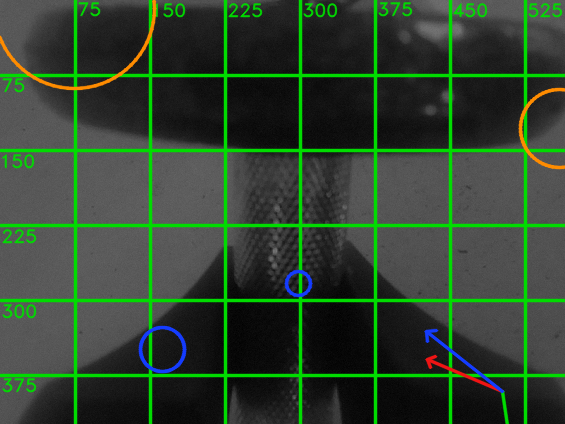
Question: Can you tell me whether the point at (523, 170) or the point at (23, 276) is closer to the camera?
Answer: point at (523, 170)

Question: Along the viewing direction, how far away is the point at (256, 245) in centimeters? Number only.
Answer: 9

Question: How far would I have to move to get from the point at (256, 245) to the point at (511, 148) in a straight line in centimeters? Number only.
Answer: 14

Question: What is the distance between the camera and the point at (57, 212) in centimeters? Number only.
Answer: 27

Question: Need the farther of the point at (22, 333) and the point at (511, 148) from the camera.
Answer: point at (22, 333)

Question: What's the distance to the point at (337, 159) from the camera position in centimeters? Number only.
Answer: 9

